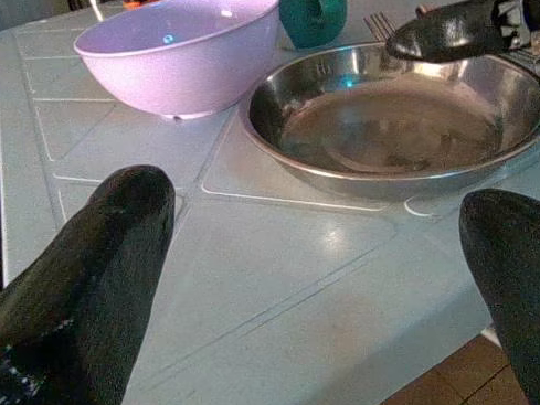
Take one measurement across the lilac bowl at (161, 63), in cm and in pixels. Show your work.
Real size ≈ 11.8 cm
Edge pixels: (99, 82), (276, 30)
Size in the image = √((276 - 99)² + (82 - 30)²) = 184 px
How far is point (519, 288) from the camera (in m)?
0.08
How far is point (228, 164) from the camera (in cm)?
25.1
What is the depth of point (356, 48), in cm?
30.0
